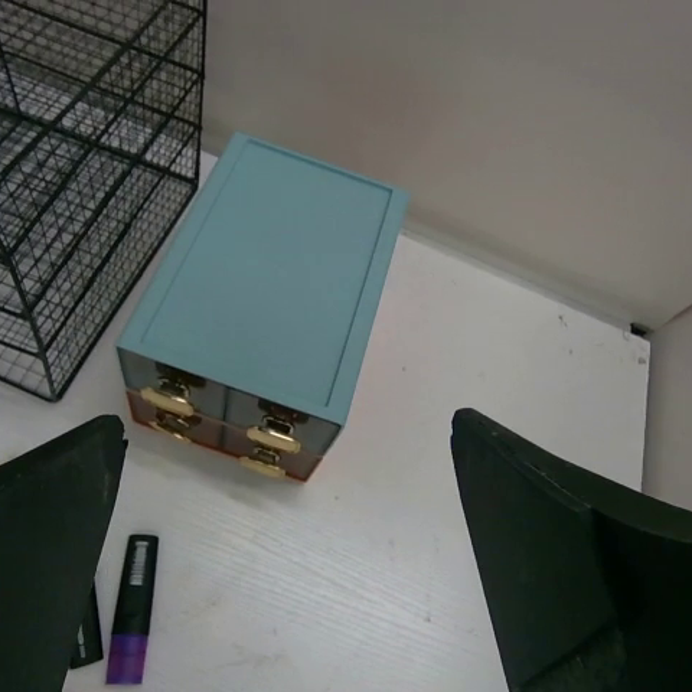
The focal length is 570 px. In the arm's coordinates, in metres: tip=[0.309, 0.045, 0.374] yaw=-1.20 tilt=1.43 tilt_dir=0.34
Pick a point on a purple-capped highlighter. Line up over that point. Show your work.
Purple-capped highlighter: at (136, 590)
Going straight down, the gripper lands at: (218, 611)
Gap right in the image ≈ -0.063 m
Gap up in the image ≈ 0.012 m
Image right, in the arm's axes = (cos(yaw), sin(yaw)) = (cos(-1.20), sin(-1.20)) = (0.362, -0.932)
Image up, in the arm's axes = (-sin(yaw), cos(yaw)) = (0.932, 0.362)
Move = gap right * image right + gap up * image up = -0.063 * (0.362, -0.932) + 0.012 * (0.932, 0.362) = (-0.012, 0.063) m
Target = tip + move = (0.309, 0.045) + (-0.012, 0.063) = (0.297, 0.108) m
Distance to move = sqrt((-0.012)^2 + 0.063^2) = 0.064 m
Already lined up (within 0.02 m)? 0.064 >= 0.02, so no
